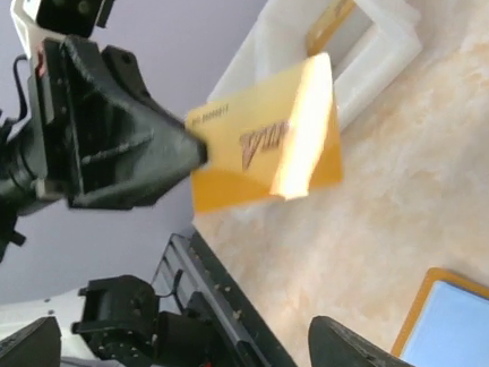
**What depth would a depth sensor at the camera report for the tan-gold credit card seen at (268, 130) in centimetres? Digits only.**
21.6

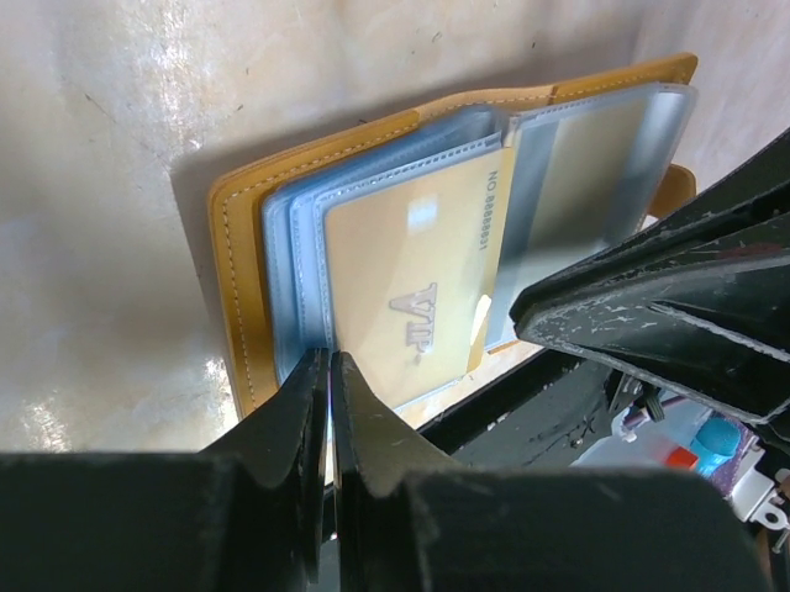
**What depth would a depth sensor at the camera report for the card holder seen at (245, 188) in centimetres? Digits only.**
11.2

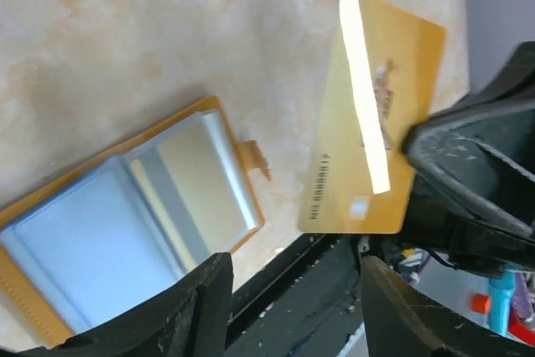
**What depth would a depth sensor at the camera report for the gold card seen at (389, 44) in centimetres? Digits only.**
14.8

